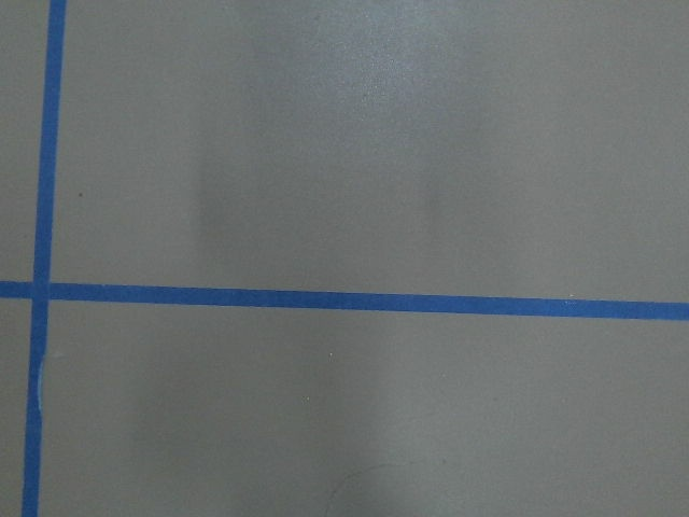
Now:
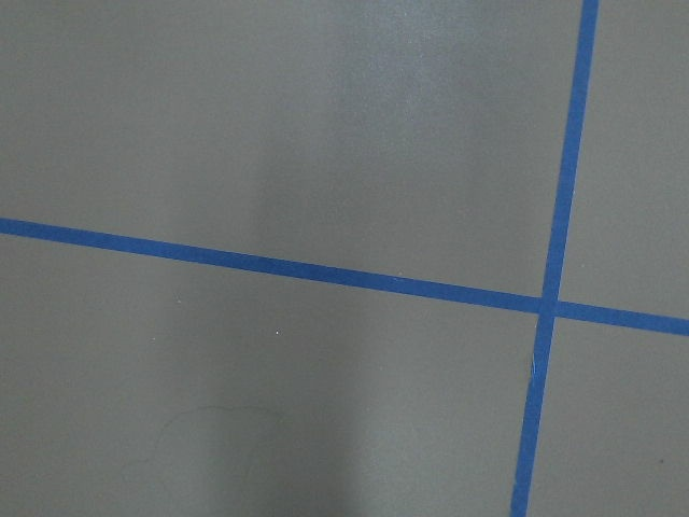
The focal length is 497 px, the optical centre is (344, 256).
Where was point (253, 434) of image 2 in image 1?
[429, 488]
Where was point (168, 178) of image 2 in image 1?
[300, 220]
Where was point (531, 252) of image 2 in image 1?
out of view
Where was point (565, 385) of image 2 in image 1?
out of view
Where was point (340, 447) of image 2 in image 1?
[526, 490]
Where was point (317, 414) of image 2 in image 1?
[496, 457]
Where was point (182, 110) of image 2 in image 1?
[307, 144]
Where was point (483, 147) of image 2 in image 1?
[640, 148]
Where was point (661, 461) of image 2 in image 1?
out of view
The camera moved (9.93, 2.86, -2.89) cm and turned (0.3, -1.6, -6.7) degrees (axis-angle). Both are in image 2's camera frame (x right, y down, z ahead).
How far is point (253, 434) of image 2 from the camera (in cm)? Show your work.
Same point in image 1: (429, 488)
Lens distortion: small
Without the rotation = (429, 488) rotated by (-0.3, 1.6, 6.7) degrees = (415, 501)
Disparity in x = 415 - 253 = 162 px
Pixels from centre = 415 - 344 = 71 px
Depth = (focal length * move right - pixels from centre * move ahead) / disparity = (497 * 9.93 - 71 * (-2.89)) / 162 = (4935.21 - (-205.19)) / 162 = 5140.4 / 162 = 31.7 cm
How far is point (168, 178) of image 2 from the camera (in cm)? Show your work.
Same point in image 1: (300, 220)
Lens distortion: small
Without the rotation = (300, 220) rotated by (-0.3, 1.6, 6.7) degrees = (318, 219)
Disparity in x = 318 - 168 = 150 px
Pixels from centre = 318 - 344 = -26 px
Depth = (focal length * move right - pixels from centre * move ahead) / disparity = (497 * 9.93 - (-26) * (-2.89)) / 150 = (4935.21 - 75.14) / 150 = 4860.07 / 150 = 32.4 cm
